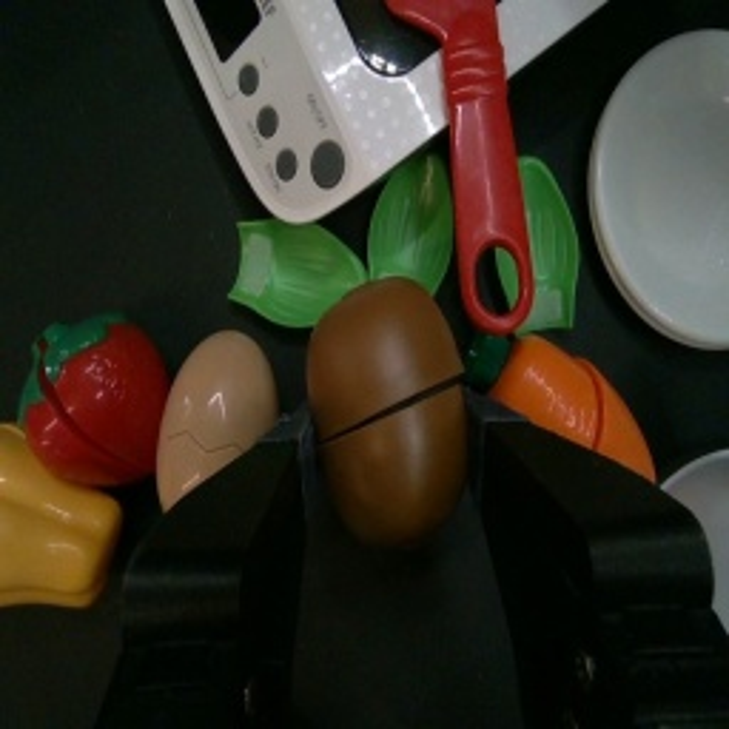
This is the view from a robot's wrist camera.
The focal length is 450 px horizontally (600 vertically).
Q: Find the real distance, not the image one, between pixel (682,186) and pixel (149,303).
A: About 22.4 cm
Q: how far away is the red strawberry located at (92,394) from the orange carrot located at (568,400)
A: About 16.6 cm
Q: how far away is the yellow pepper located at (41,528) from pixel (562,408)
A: About 18.8 cm
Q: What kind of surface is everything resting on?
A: A dark, black surface
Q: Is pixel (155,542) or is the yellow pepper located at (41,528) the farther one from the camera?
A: The yellow pepper located at (41,528)
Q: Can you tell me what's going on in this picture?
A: A black gripper is around a brown, rounded toy with a slit across it, with colorful toy foods, green leaf-like pieces, white dishes, a red-handled item and a white device with buttons nearby.
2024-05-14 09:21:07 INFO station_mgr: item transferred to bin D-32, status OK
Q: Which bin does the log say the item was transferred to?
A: D-32
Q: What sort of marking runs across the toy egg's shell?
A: A jagged, zigzag crack line
